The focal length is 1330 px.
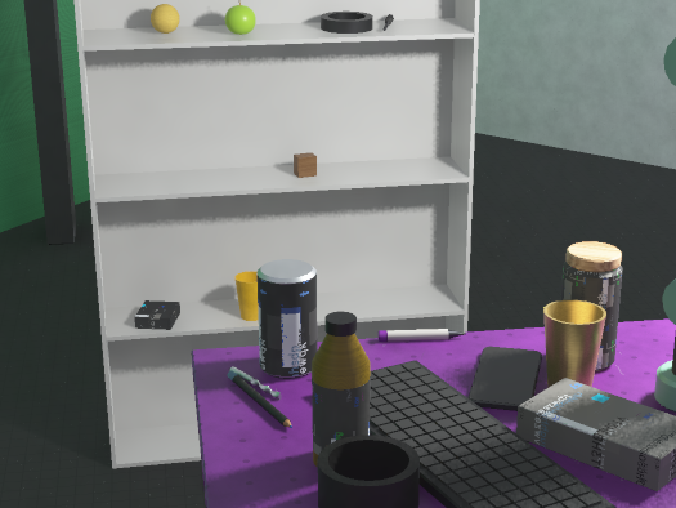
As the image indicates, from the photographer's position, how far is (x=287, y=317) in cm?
146.4

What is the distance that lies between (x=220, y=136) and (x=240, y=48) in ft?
0.619

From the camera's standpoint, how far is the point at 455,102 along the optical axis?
2.842 metres

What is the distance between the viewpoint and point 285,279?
57.12 inches

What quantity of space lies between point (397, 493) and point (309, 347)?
325 mm

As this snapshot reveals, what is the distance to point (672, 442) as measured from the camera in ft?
4.191

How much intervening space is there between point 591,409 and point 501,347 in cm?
22.3

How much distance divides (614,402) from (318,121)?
1571 millimetres

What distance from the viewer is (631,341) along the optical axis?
1585mm

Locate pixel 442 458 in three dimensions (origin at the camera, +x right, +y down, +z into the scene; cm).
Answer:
(10.2, 20.0, 129.2)

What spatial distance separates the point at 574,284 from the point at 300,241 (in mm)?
1491

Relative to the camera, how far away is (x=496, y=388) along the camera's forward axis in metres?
1.451

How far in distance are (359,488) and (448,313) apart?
1.703 metres

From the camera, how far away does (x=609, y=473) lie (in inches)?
50.98

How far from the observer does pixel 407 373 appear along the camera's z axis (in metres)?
1.468

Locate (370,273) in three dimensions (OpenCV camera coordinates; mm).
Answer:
(72, 45, 2977)

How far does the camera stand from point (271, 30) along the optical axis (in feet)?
8.794

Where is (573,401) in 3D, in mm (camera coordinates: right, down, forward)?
(244, 152, 1360)
